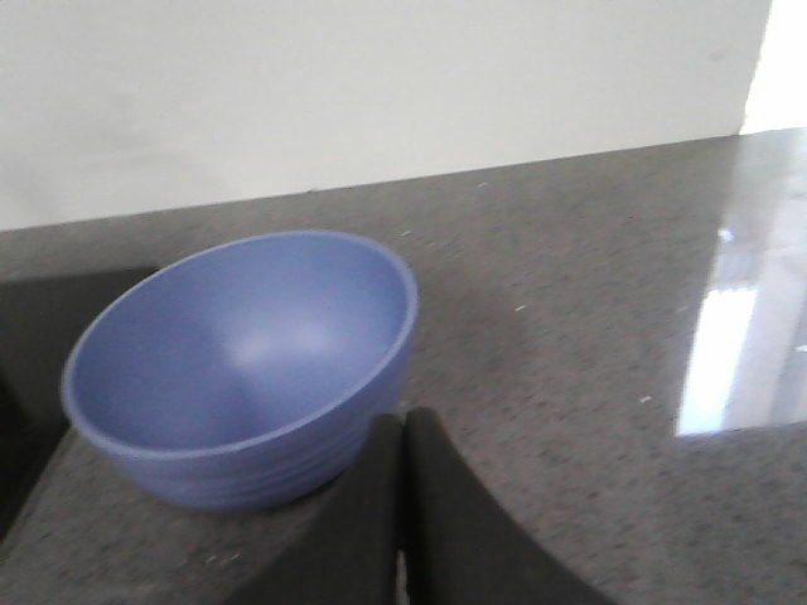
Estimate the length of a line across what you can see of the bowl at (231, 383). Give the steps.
Physical span ≈ 15.1 cm
Edges: (133, 480), (372, 241)
Apparent span = √((372 − 133)² + (480 − 241)²) = 338 px
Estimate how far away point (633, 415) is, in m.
0.296
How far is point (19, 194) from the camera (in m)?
0.545
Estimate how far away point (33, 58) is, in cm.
48.1
